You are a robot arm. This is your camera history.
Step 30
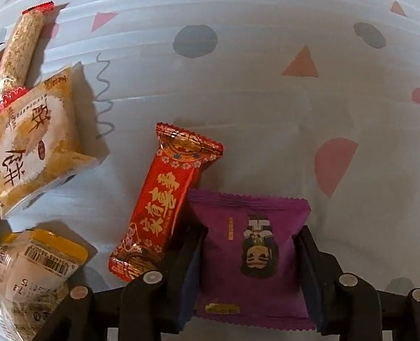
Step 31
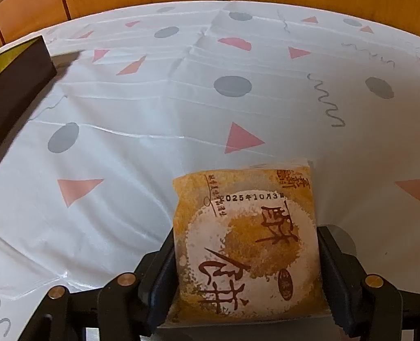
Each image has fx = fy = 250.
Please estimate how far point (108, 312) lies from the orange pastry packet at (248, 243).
approximately 0.057 m

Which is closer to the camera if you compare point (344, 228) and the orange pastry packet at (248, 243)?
the orange pastry packet at (248, 243)

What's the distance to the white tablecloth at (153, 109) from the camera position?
approximately 0.185 m

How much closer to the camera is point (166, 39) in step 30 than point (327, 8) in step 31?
0.169 m

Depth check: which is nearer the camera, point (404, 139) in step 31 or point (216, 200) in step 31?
point (216, 200) in step 31

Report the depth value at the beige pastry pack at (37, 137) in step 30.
approximately 0.119 m

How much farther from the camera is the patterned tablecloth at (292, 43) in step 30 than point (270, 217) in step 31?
0.053 m

